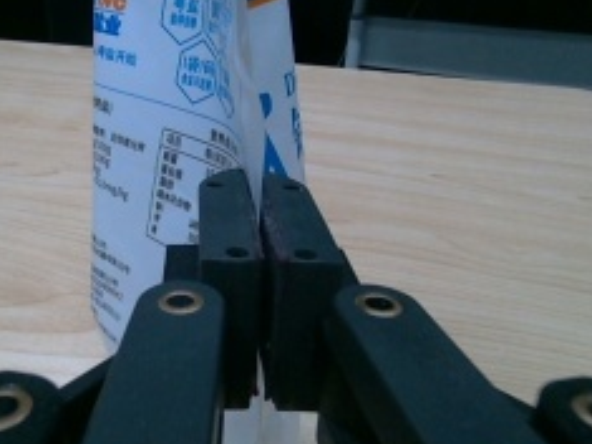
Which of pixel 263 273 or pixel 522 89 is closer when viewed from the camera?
pixel 263 273

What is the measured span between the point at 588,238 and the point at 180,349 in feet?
0.90

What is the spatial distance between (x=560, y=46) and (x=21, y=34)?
1.45 metres

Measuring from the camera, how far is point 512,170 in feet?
1.14

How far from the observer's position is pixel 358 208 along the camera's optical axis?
0.30 m

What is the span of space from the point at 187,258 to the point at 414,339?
42mm

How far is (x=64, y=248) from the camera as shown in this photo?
260 millimetres

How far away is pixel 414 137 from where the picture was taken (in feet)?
1.24

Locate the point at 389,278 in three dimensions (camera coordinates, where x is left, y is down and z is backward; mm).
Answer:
(-40, 25, -257)

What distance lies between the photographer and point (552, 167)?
35.0 cm

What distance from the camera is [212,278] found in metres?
0.08

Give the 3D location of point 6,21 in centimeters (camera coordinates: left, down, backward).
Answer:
(80.4, -56.0, -139.6)

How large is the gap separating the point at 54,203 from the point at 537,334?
0.795ft

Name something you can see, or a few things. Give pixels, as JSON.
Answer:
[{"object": "pouch", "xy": [192, 102]}]

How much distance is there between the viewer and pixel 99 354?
0.21 m

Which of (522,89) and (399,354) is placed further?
(522,89)

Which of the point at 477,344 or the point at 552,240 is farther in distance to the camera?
the point at 552,240

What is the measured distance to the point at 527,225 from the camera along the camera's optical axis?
29.7 centimetres
